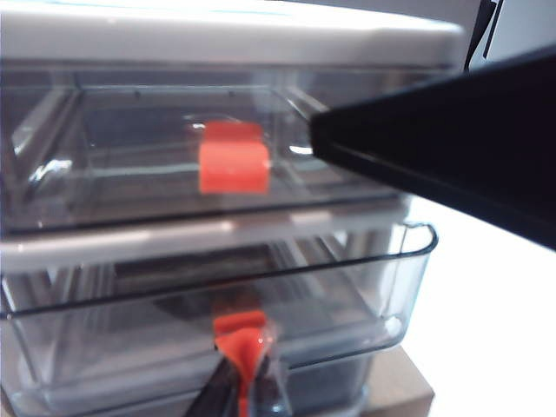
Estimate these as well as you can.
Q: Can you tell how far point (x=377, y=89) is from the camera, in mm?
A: In this image, the depth of point (x=377, y=89) is roughly 103 mm.
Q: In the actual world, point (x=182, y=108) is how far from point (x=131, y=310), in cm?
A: From point (x=182, y=108) to point (x=131, y=310) it is 6.3 cm.
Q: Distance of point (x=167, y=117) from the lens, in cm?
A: Point (x=167, y=117) has a depth from the camera of 9.9 cm.
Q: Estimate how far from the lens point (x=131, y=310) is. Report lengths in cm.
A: The estimated depth of point (x=131, y=310) from the camera is 12.0 cm.
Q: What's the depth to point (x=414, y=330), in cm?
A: Along the camera's viewing axis, point (x=414, y=330) is 35.8 cm out.
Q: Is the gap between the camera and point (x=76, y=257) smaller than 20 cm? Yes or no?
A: Yes
